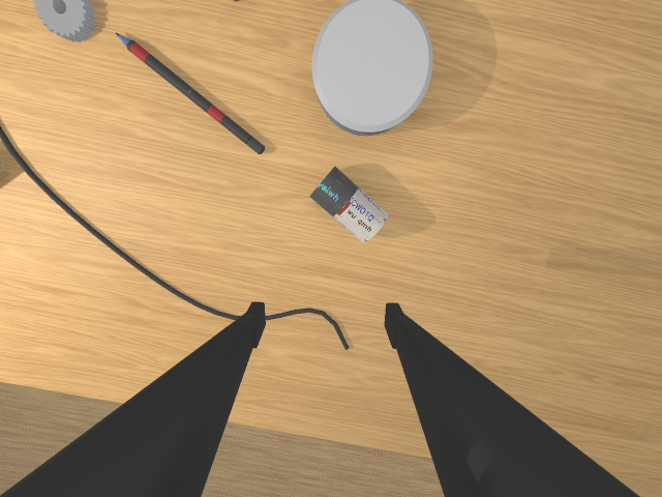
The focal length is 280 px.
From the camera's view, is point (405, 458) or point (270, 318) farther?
point (405, 458)

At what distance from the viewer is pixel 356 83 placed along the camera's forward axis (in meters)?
0.195

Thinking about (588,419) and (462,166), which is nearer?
(462,166)

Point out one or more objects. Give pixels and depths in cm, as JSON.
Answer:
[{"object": "pen", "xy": [191, 93], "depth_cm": 22.3}, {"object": "can", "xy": [371, 65], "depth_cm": 19.2}, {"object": "battery", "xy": [350, 205], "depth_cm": 22.1}, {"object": "gear", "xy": [68, 20], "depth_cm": 20.9}]

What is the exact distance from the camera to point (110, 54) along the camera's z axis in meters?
0.224

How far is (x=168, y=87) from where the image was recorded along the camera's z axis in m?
0.230

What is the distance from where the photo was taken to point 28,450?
64.30 inches

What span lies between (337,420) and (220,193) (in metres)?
0.285

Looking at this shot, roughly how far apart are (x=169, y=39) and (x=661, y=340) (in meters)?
0.541

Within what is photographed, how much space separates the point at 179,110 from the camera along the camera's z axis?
235 mm

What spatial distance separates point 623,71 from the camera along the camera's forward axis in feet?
0.721

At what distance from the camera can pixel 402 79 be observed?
0.194 m

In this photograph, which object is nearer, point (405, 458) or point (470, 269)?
point (470, 269)

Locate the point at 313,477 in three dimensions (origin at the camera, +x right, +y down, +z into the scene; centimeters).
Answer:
(-10.1, 135.7, 164.5)

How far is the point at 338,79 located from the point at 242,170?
111 millimetres

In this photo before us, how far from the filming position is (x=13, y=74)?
23.0 centimetres

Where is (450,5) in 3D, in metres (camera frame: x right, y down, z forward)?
(0.090, -0.183, 0.210)

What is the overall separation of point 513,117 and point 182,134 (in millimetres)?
280
